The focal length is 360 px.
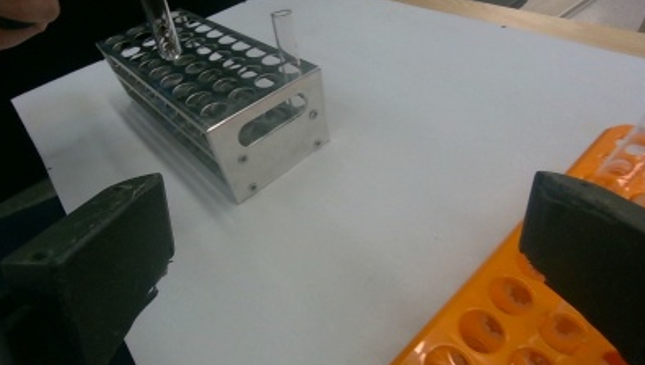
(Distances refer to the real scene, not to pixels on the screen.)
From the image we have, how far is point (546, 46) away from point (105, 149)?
48.2 cm

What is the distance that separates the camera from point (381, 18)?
493 mm

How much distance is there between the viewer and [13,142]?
3.643ft

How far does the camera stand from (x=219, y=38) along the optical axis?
33.1 cm

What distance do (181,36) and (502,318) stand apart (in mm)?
356

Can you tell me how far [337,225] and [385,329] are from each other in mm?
81

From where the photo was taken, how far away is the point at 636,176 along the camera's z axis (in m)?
0.192

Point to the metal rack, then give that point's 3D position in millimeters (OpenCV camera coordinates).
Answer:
[245, 114], at (-54, -47, 246)

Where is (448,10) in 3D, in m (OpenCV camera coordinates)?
(0.187, -0.255, 0.528)

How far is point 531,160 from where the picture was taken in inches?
10.83

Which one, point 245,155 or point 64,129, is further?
point 64,129

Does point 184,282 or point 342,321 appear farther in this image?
point 184,282

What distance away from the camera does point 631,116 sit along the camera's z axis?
11.61 inches

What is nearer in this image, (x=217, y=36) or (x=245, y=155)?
(x=245, y=155)

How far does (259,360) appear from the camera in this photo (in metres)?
0.197

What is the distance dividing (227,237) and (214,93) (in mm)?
107

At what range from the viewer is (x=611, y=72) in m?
0.341

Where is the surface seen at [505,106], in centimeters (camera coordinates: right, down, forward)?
(16.8, -6.9, 32.6)
